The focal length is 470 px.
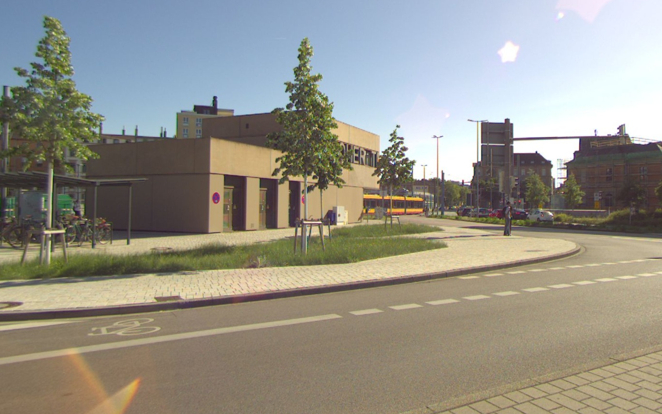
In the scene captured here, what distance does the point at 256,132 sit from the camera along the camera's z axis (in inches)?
1312

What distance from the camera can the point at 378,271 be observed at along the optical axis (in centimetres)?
971

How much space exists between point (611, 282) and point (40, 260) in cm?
1202

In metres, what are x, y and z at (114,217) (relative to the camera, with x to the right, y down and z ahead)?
(-11.69, 0.50, 26.54)

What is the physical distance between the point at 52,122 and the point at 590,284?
1206cm

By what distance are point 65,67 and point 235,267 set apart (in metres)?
6.35

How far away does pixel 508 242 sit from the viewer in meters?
17.3

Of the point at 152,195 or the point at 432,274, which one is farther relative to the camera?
the point at 152,195

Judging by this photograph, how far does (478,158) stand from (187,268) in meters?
19.2

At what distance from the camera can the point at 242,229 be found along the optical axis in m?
24.3

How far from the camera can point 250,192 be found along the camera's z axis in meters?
26.5

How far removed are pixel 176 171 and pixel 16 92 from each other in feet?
41.9

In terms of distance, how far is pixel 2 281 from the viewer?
9.51m

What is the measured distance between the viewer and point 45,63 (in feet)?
38.6

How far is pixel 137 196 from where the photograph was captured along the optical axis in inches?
1015

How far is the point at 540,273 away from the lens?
9.63 metres

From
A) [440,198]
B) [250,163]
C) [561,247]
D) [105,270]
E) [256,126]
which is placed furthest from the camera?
[440,198]

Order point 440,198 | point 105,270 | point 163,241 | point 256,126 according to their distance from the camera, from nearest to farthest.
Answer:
point 105,270 → point 163,241 → point 256,126 → point 440,198

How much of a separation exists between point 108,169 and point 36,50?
1626 cm

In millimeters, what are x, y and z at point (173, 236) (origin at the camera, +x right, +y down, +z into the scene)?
(-6677, 1207, 20654)

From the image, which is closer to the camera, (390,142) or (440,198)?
(390,142)

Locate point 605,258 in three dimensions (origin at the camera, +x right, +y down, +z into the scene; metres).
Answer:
(7.25, 1.32, 12.16)

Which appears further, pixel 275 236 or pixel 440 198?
pixel 440 198
